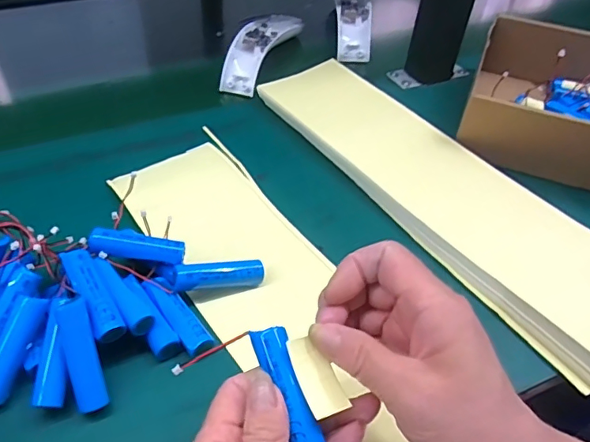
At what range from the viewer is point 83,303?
0.30 meters

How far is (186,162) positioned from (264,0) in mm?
1071

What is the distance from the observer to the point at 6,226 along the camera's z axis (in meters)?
0.33

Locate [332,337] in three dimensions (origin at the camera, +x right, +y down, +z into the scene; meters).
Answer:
(0.018, 0.057, 0.244)

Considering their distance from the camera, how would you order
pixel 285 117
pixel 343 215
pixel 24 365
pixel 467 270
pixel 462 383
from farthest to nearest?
pixel 285 117
pixel 343 215
pixel 467 270
pixel 24 365
pixel 462 383

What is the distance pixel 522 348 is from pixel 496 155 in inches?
7.86

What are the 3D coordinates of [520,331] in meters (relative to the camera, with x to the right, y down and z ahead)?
(0.163, 0.080, 0.365)

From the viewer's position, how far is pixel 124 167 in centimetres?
46.0

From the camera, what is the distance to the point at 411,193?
53.4 centimetres

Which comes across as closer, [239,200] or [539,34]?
[239,200]

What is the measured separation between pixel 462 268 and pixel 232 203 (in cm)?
19.9

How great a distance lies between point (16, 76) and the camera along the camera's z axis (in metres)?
1.64

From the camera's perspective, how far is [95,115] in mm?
588

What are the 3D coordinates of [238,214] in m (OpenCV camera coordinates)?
(-0.050, -0.006, 0.433)

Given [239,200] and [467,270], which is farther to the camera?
[239,200]

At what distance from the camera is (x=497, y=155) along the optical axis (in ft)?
1.58

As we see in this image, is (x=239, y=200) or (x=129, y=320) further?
(x=239, y=200)

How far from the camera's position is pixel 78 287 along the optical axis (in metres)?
0.31

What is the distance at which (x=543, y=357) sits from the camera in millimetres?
353

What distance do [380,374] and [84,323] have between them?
0.18m

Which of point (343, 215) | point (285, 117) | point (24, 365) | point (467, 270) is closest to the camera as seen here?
point (24, 365)

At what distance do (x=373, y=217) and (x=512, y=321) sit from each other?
0.446 ft

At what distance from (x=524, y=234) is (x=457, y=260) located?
0.11 metres
